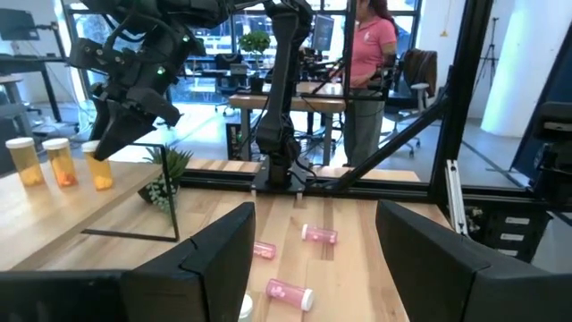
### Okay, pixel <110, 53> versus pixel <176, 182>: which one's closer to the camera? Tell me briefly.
Should be pixel <110, 53>.

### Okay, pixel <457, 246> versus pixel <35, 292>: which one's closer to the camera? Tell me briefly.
Should be pixel <35, 292>.

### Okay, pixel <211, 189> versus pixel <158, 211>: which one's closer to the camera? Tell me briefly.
Should be pixel <158, 211>.

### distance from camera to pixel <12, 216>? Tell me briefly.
The camera is 317 mm from pixel <12, 216>.

